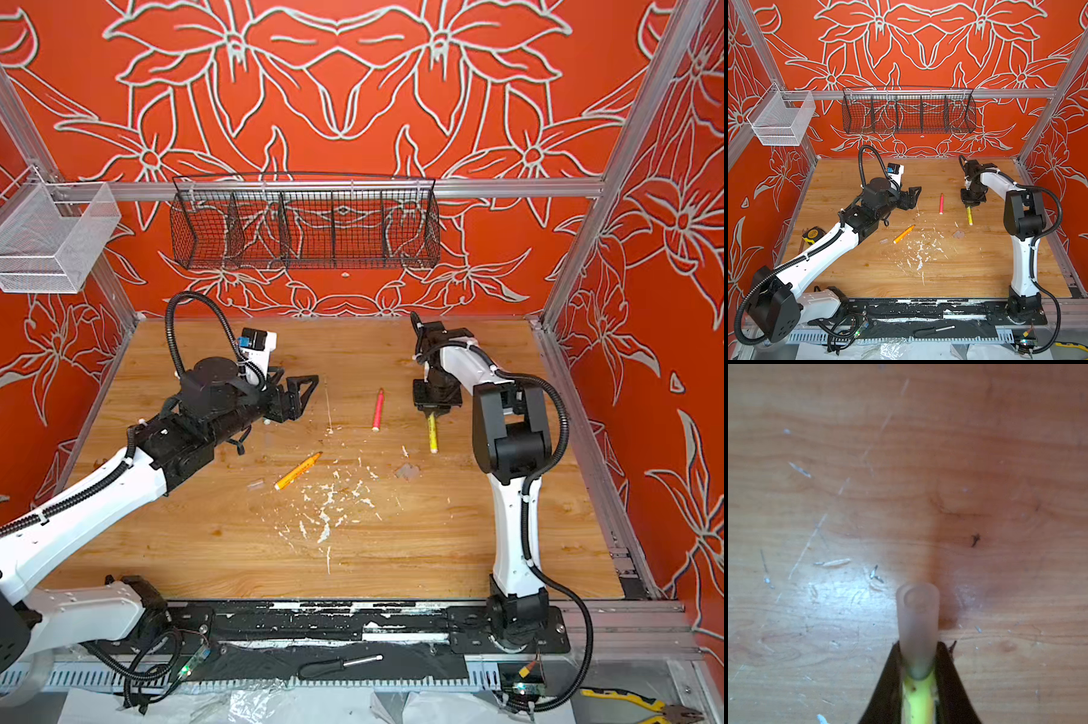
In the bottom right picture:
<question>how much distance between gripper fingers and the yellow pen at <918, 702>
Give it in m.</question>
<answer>0.017 meters.</answer>
